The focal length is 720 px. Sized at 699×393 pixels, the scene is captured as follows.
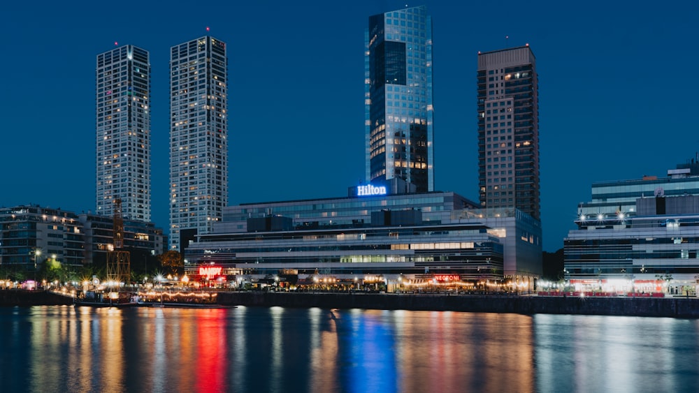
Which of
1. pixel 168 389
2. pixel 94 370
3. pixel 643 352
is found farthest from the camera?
pixel 643 352

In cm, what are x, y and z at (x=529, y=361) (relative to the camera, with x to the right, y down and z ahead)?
(1733, 1595, 6900)

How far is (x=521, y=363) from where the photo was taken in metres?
68.1

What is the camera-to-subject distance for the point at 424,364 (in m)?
67.2

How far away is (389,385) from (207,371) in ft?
55.4

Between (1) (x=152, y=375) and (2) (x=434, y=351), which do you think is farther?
(2) (x=434, y=351)

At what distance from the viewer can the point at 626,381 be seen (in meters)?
57.9

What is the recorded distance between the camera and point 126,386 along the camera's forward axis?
180 ft

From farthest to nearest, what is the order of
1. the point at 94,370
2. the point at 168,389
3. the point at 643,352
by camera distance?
the point at 643,352 > the point at 94,370 > the point at 168,389

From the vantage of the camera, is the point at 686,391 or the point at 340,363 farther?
the point at 340,363

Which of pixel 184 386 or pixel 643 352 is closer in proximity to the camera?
pixel 184 386

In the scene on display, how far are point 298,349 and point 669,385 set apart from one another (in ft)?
125

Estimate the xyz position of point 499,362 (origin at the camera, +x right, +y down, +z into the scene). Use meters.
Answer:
(14.23, 15.79, 68.00)

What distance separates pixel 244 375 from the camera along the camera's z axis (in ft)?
198

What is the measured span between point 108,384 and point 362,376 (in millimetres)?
20294

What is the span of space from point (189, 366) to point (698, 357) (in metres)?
50.7

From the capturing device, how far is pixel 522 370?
63594 millimetres

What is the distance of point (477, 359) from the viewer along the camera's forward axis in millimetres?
69875

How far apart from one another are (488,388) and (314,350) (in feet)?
92.4

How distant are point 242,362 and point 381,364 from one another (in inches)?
523

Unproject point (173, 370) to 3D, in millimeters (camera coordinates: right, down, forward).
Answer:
(-15473, 15319, 63062)

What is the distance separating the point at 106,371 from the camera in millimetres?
62562

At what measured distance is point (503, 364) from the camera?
67.2 metres
